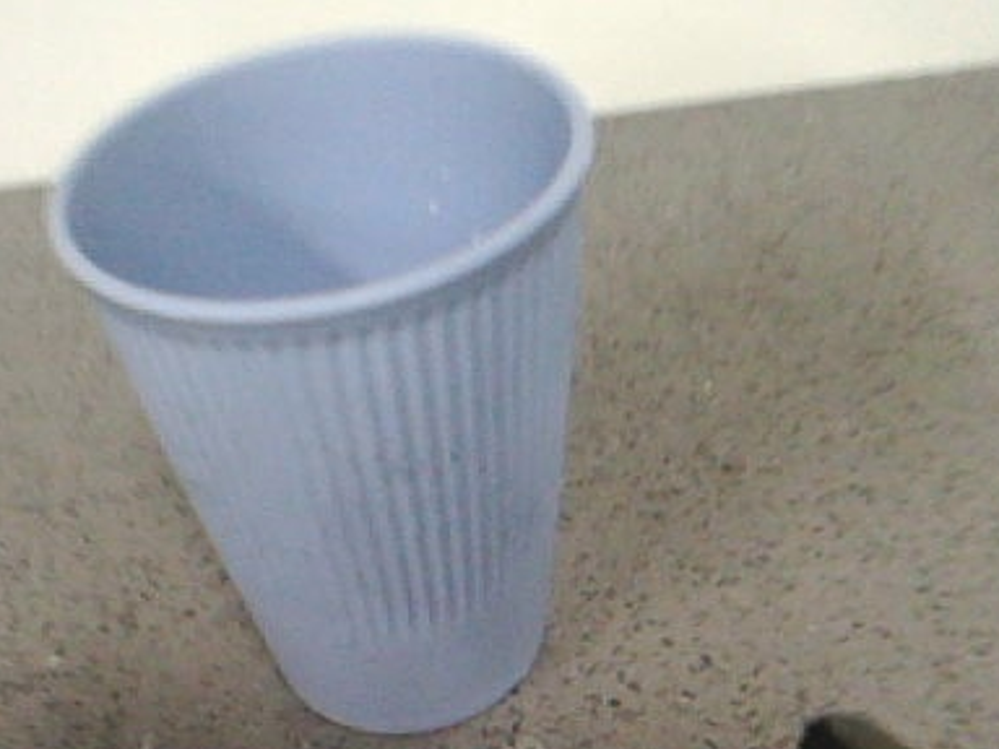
The estimated width of the cup is 70 mm.
The overall length of the cup works out to 110 mm.
Looking through the camera, the cup is about 172 mm away.
The depth of the grey counter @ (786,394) is 300 mm.
